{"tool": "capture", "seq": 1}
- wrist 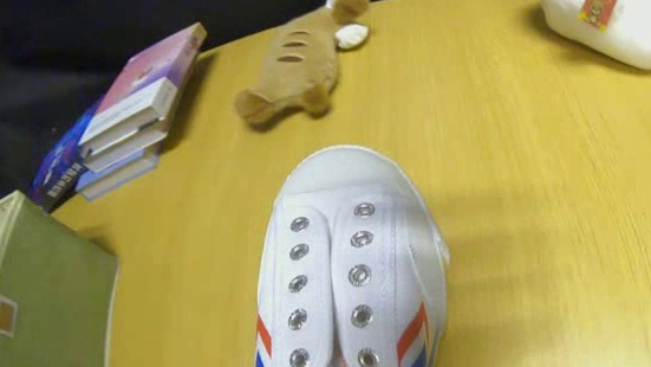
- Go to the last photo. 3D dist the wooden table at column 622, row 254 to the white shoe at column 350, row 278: 232 mm
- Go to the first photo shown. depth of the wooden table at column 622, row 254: 229 mm
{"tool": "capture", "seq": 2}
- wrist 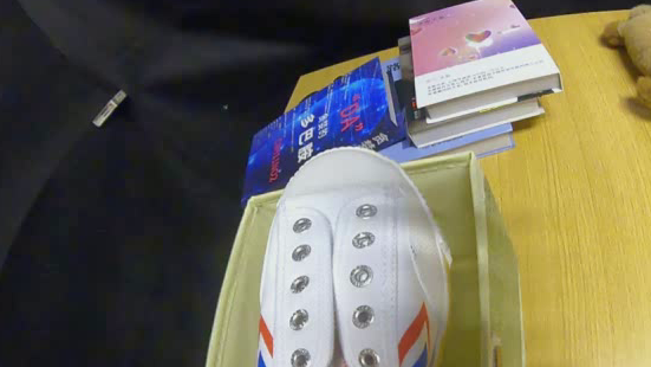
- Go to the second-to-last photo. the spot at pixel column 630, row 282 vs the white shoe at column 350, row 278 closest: the white shoe at column 350, row 278
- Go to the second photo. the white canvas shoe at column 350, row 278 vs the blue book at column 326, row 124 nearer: the white canvas shoe
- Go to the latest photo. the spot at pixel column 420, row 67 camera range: 454 mm
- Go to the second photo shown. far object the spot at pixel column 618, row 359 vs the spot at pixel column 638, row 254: the spot at pixel column 638, row 254
